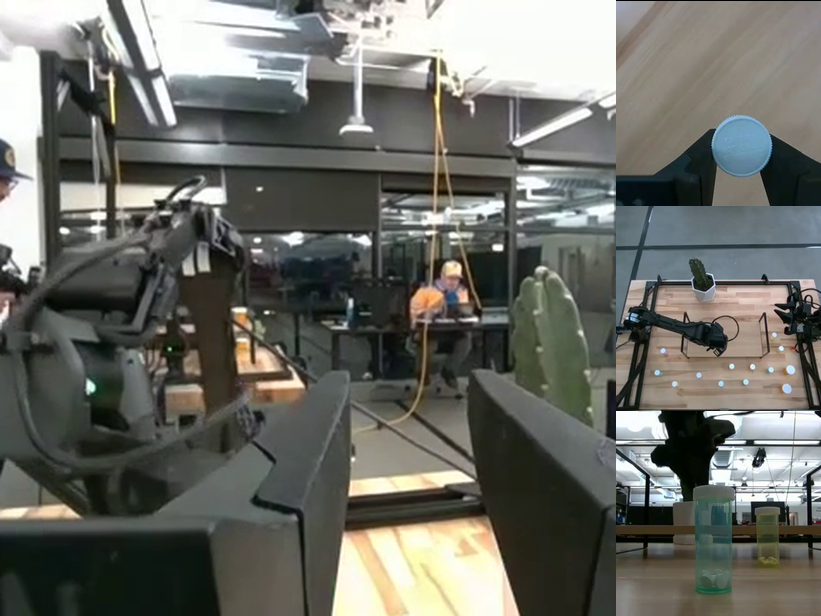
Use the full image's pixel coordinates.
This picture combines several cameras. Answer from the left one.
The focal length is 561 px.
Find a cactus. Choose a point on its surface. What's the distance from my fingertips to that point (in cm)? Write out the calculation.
Where the fingertips would meet: pixel (422, 400), depth ≈ 10.9 cm
Cactus: pixel (555, 343), depth ≈ 47.3 cm
Ahead = object depth − fingertip depth = 47.3 − 10.9 = 36.4 cm
Right of the fingertips ≈ 14.7 cm
Down from the fingertips ≈ 1.5 cm
Distance = √(ahead² + right² + down²) = √(36.4² + 14.7² + 1.5²) = 39.3 cm
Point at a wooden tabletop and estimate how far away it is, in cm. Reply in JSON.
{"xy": [407, 575], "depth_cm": 65.1}
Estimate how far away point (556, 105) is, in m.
5.432
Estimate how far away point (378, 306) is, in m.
4.542
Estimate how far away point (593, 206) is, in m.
5.559
